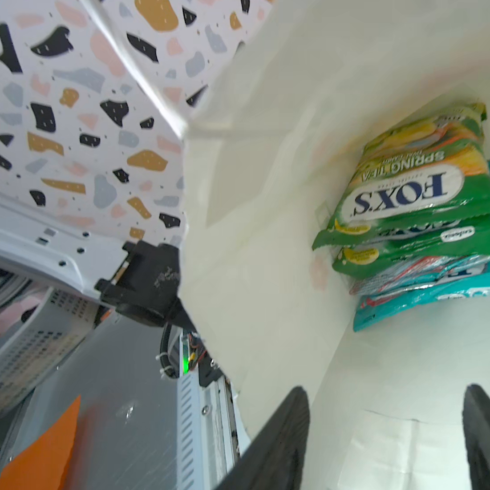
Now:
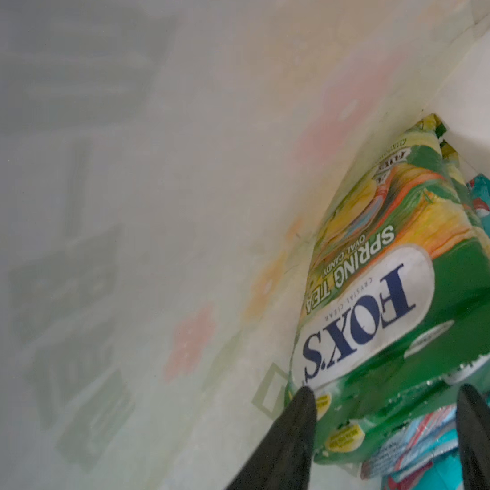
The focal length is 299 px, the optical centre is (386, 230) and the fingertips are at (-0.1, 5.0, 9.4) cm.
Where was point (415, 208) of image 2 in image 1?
[461, 149]
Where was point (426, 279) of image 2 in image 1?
[458, 183]
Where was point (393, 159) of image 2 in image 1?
[451, 117]
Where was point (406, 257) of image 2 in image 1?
[448, 170]
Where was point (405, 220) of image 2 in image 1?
[453, 152]
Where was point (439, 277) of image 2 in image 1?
[465, 185]
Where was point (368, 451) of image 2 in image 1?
[368, 273]
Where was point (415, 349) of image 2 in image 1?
[438, 213]
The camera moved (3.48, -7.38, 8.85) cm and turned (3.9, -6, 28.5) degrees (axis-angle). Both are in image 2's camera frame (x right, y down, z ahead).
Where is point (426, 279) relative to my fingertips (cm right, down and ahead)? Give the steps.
In image 1: (458, 183)
Lens distortion: small
Corrected for the turn = (458, 183) rotated by (-3.9, 6, -28.5) degrees = (463, 165)
Disparity in y = 165 − 279 = -114 px
Pixels from centre = 165 − 230 = -65 px
Depth = (focal length × move down − pixels from centre × move ahead) ÷ disparity = (299 × (-7.38) − (-65) × 8.85) ÷ (-114) = (-2206.62 − (-575.25)) ÷ (-114) = -1631.37 ÷ (-114) = 14.3 cm
Right of the camera ≈ 1.9 cm
Down from the camera ≈ 2.2 cm
Offset = (right, down, depth) − fingertips = (1.9, 2.2, 14.3) − (-0.1, 5.0, 9.4) = (2.0, -2.8, 4.9) cm
Between the fingers? no
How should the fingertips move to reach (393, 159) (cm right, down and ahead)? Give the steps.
In image 1: (451, 117)
Lens distortion: small, but non-square pixels can throw off triangulation
Depth ≈ 19.6 cm
Right of the camera ≈ 0.5 cm
Down from the camera ≈ -4.4 cm
Offset = (right, down, depth) − fingertips = (0.5, -4.4, 19.6) − (-0.1, 5.0, 9.4) = (0.6, -9.4, 10.2) cm
Between the fingers? no
